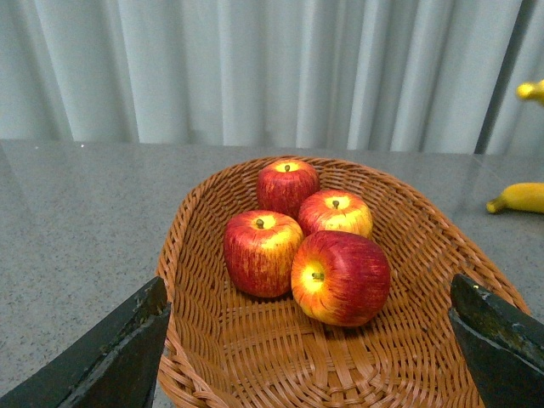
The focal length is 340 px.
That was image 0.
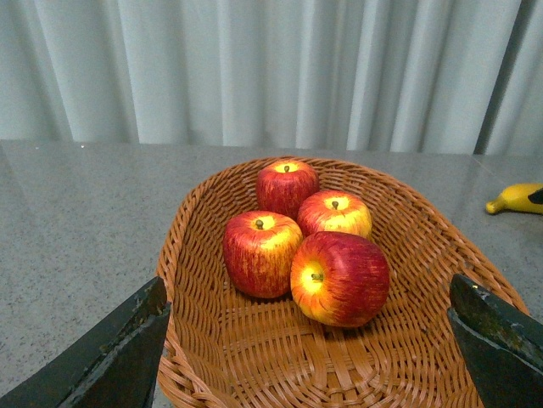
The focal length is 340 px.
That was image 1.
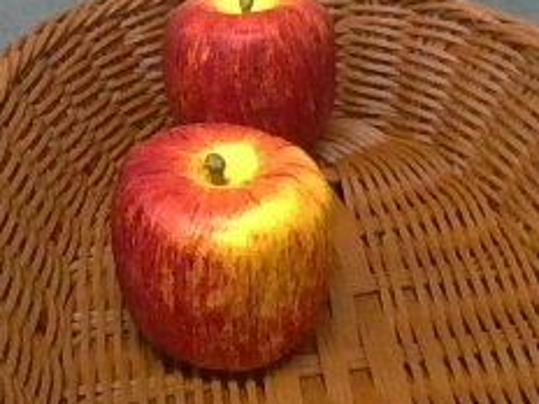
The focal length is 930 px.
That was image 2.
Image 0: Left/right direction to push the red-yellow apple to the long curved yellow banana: right.
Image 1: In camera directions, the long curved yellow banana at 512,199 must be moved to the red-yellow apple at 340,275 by 26.8 cm to the left, 5.6 cm down and 21.5 cm back.
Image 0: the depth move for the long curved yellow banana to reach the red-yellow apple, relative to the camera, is closer
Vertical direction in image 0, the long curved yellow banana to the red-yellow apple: down.
